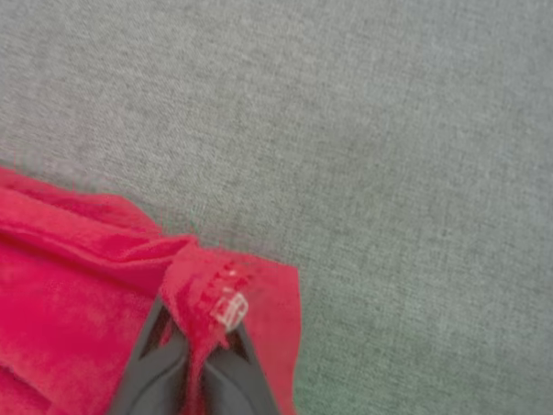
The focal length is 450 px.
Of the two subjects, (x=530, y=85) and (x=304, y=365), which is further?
(x=530, y=85)

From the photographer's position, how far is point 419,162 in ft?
0.580

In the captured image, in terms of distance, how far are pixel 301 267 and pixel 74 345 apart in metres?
0.076

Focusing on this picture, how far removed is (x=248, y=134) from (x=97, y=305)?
79 millimetres

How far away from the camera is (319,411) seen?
144 millimetres

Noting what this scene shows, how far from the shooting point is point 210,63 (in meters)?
0.171

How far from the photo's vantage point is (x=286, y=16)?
186mm

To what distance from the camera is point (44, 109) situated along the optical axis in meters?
0.151

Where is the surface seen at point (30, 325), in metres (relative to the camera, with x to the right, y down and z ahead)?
(-0.073, 0.036, 0.124)

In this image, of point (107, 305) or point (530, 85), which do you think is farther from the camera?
point (530, 85)

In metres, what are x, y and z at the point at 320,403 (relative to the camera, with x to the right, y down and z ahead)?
(0.013, 0.061, 0.144)

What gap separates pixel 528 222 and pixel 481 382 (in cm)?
6.0

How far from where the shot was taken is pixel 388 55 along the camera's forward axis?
0.626ft

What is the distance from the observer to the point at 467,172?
0.180 metres

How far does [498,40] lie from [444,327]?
124 mm

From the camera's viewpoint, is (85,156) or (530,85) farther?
(530,85)

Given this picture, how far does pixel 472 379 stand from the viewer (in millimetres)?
157
